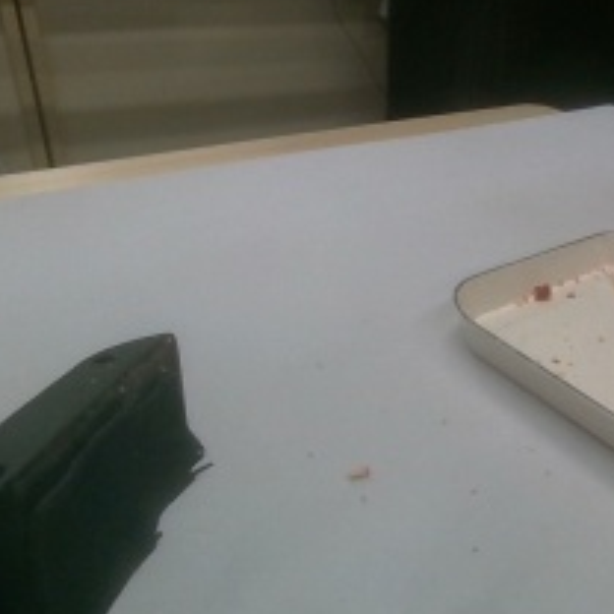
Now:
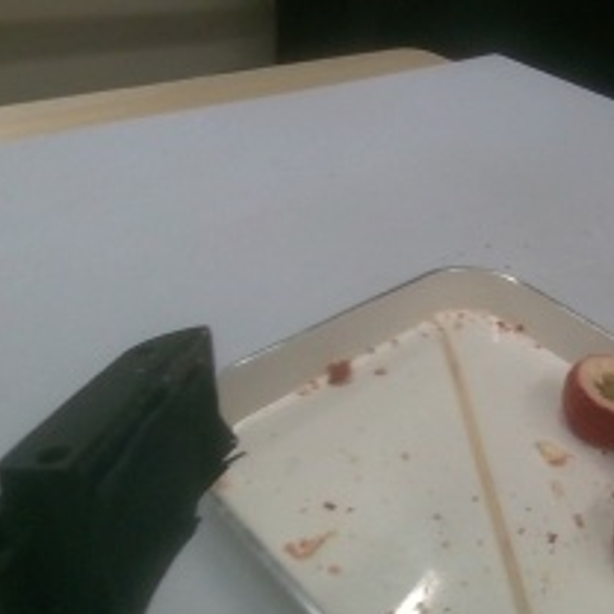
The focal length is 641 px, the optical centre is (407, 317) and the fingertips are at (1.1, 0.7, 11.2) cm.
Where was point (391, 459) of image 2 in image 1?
[591, 340]
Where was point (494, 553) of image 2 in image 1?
out of view
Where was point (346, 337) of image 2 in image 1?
[542, 273]
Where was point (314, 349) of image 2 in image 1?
[522, 277]
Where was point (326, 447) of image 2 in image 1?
[544, 331]
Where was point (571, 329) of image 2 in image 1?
out of view
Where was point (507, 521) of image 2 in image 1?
out of view
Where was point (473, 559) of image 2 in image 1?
out of view
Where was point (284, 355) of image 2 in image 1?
[503, 277]
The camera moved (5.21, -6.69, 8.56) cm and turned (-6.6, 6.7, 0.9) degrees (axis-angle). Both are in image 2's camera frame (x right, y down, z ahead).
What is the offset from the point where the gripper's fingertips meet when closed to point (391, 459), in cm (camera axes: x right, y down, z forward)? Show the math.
Match in image 1: (591, 340)
Lens distortion: small
With the camera's turn undone = (591, 340) rotated by (6.6, -6.7, -0.9) degrees = (512, 264)
Shift in y = 264 − 459 = -195 px
Pixels from centre = 264 − 317 = -53 px
Depth = (focal length × move down − pixels from centre × move ahead) ÷ shift = (641 × (-6.69) − (-53) × 8.56) ÷ (-195) = (-4288.29 − (-453.68)) ÷ (-195) = -3834.61 ÷ (-195) = 19.7 cm
Right of the camera = (x − centre x) × depth ÷ focal length = (391 − 407) × 19.7 ÷ 641 = -0.5 cm
Down from the camera = (y − centre y) × depth ÷ focal length = (459 − 317) × 19.7 ÷ 641 = 4.4 cm
Offset = (right, down, depth) − fingertips = (-0.5, 4.4, 19.7) − (1.1, 0.7, 11.2) = (-1.6, 3.7, 8.5) cm
Between the fingers? no
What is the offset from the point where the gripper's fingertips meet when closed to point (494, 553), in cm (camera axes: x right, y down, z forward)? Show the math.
Match in image 1: out of view, so can't triangulate
Estimated depth ≈ 17.7 cm
Right of the camera = (x − centre x) × depth ÷ focal length = (494 − 407) × 17.7 ÷ 641 = 2.4 cm
Down from the camera = (y − centre y) × depth ÷ focal length = (553 − 317) × 17.7 ÷ 641 = 6.5 cm
Offset = (right, down, depth) − fingertips = (2.4, 6.5, 17.7) − (1.1, 0.7, 11.2) = (1.3, 5.8, 6.5) cm
Between the fingers? no
